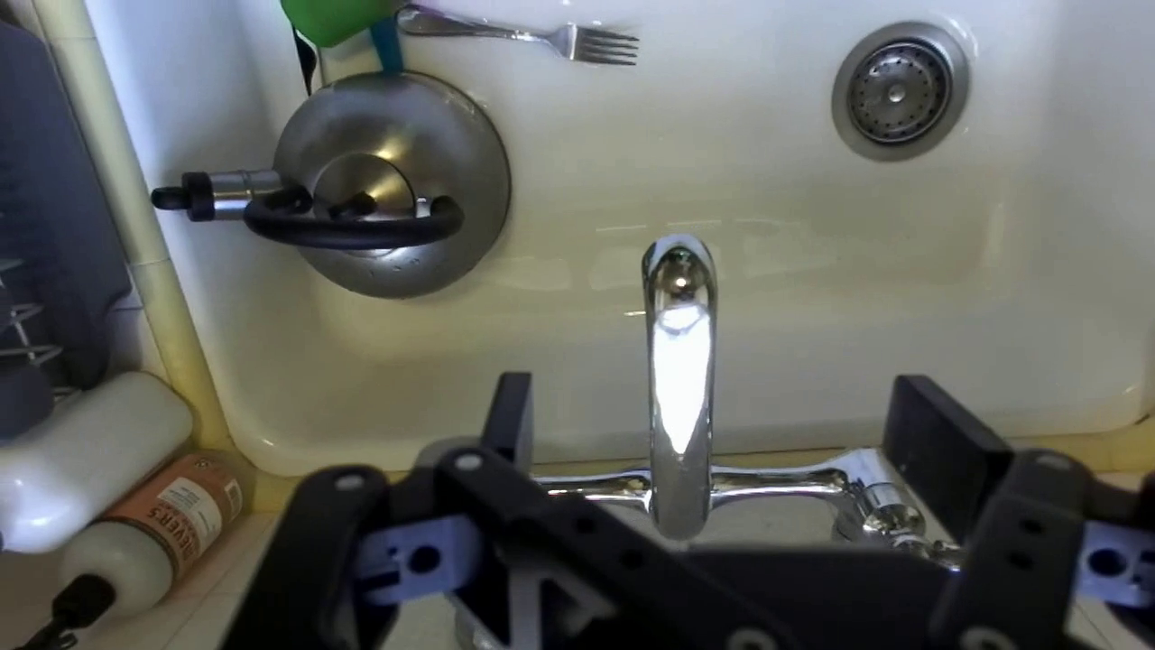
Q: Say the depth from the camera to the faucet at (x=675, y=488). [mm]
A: That's 304 mm.
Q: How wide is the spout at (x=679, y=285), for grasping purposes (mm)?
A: Just about 26 mm.
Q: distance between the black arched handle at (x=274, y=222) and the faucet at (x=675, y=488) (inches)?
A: Close to 11.2 in.
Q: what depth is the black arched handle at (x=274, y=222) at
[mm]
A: The camera is 403 mm from the black arched handle at (x=274, y=222).
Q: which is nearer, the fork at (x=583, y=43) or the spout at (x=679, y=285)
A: Looks like the spout.
